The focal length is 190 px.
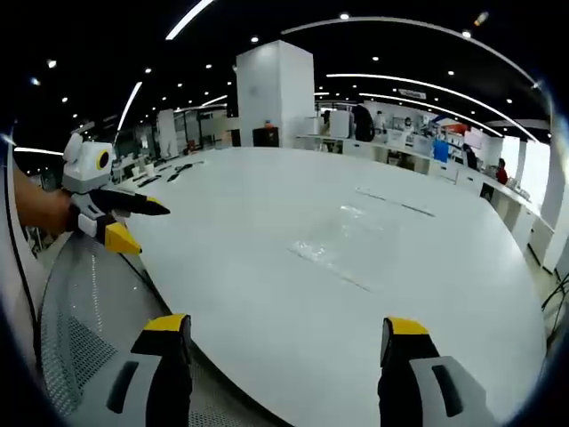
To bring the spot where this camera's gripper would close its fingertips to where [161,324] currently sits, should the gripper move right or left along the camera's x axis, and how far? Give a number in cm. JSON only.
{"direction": "left", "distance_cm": 8.0}

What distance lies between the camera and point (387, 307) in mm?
212

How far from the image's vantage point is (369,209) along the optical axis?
1.503 ft

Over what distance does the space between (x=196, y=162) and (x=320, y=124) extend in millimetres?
2062

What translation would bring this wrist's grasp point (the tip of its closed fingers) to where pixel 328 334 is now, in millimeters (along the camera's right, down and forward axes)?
(39, 69, 64)

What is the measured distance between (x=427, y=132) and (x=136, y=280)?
685.3 centimetres

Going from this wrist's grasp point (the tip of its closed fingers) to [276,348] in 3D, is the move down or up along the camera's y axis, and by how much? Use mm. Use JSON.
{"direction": "down", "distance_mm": 78}

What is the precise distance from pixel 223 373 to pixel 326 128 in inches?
115.42

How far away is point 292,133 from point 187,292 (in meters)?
3.00

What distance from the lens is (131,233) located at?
390 millimetres

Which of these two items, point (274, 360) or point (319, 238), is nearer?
point (274, 360)

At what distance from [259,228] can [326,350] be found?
279 millimetres

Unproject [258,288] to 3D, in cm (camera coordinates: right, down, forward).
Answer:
(-3.9, 8.6, 25.6)

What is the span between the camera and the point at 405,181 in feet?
2.28

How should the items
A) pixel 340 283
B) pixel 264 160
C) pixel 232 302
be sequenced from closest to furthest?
pixel 232 302 < pixel 340 283 < pixel 264 160

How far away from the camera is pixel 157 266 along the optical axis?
28.9 cm

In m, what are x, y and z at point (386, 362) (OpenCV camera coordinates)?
(0.046, 0.061, 0.060)

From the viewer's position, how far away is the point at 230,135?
343.2 cm

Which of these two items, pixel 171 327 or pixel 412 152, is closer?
pixel 171 327

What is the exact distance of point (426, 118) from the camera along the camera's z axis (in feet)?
12.92

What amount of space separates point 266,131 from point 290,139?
0.42 metres

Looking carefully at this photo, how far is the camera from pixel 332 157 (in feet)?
3.36

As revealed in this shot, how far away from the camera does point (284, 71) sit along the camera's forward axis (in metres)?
2.21

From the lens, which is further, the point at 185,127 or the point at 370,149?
the point at 185,127

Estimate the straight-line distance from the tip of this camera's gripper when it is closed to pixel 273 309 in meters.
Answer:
0.11

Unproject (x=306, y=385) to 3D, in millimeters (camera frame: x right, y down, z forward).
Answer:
(21, 158, 139)

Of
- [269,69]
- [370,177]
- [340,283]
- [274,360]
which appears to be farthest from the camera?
[269,69]
